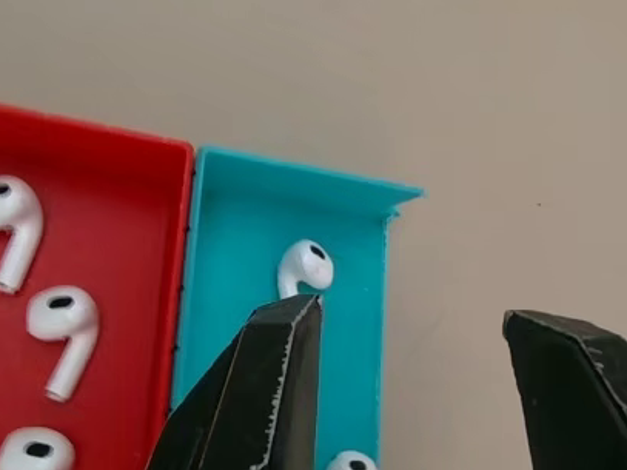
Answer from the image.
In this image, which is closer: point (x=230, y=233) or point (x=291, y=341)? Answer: Point (x=291, y=341).
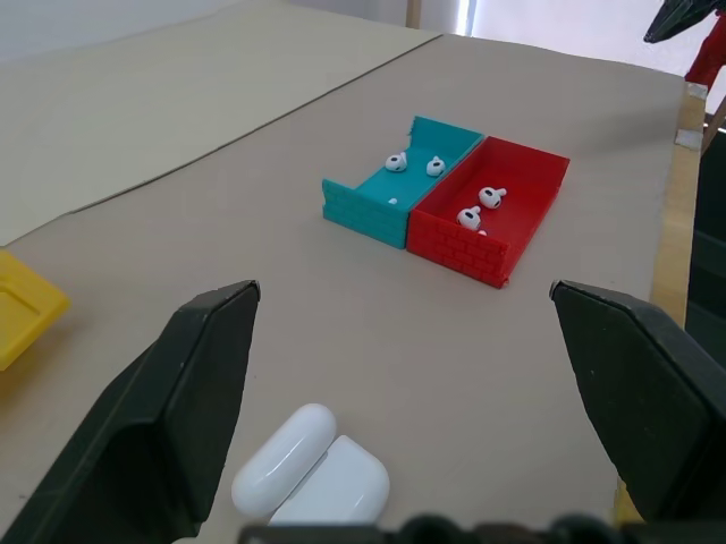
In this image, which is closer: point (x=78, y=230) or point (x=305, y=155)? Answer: Point (x=78, y=230).
